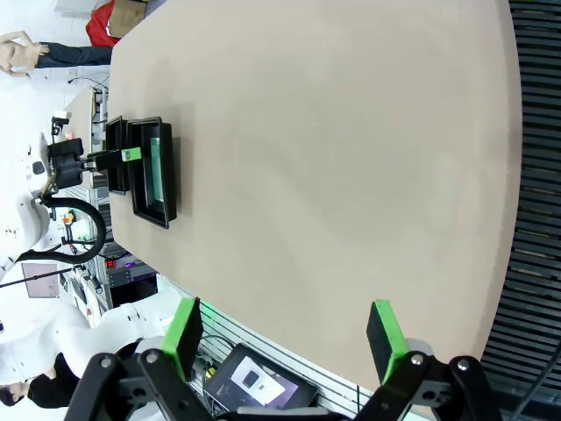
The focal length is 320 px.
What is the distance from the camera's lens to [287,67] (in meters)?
0.34

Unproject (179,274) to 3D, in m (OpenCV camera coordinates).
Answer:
(-0.203, 0.111, 0.599)

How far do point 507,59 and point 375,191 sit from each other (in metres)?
0.18

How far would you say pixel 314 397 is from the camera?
588mm

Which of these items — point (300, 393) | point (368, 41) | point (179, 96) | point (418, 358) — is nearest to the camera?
point (418, 358)

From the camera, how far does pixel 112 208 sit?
838 mm

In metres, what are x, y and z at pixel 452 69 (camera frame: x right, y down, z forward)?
(0.151, -0.132, 0.224)

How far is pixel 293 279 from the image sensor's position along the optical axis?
0.39 metres

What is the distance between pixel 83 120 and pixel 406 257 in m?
1.92

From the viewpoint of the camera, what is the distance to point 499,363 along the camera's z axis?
20.5 cm

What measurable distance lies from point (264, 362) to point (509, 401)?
0.56m

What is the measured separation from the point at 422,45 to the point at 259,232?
300mm

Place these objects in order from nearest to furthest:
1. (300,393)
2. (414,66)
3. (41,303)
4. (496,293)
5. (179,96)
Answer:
(496,293), (414,66), (179,96), (300,393), (41,303)

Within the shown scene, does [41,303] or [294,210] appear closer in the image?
[294,210]

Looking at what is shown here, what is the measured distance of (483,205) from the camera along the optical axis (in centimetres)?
22.8

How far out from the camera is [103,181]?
1606 mm

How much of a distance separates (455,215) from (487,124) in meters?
0.09

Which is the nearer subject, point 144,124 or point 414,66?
point 414,66

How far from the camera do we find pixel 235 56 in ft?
1.32

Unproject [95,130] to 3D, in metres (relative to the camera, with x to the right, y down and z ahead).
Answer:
(-1.112, -0.537, 1.598)

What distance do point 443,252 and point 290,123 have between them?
0.22m

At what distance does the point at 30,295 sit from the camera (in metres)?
2.20

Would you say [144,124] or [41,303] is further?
[41,303]
